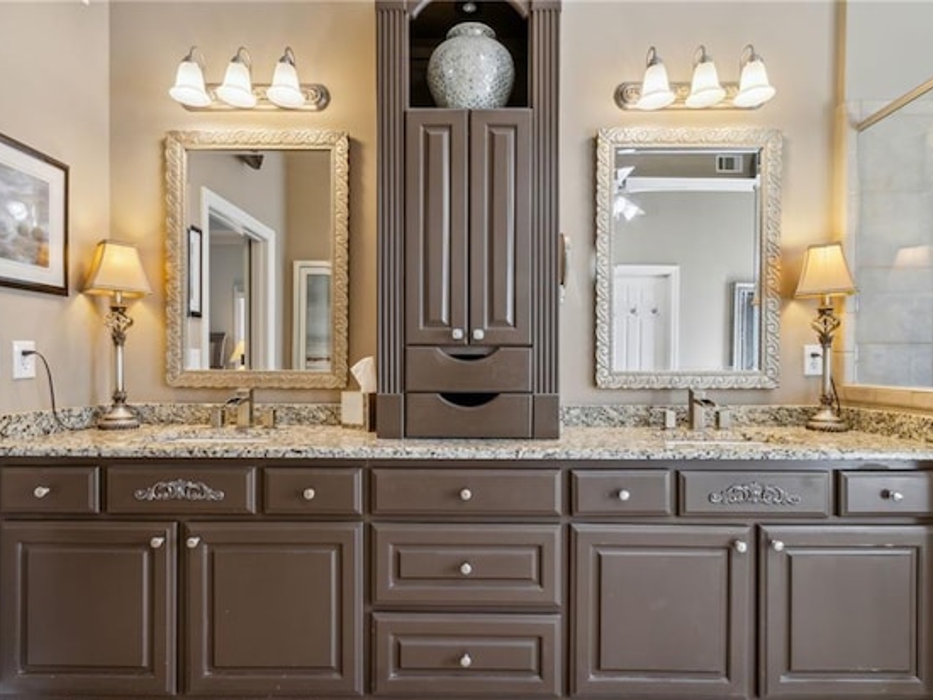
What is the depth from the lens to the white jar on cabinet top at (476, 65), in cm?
192.0
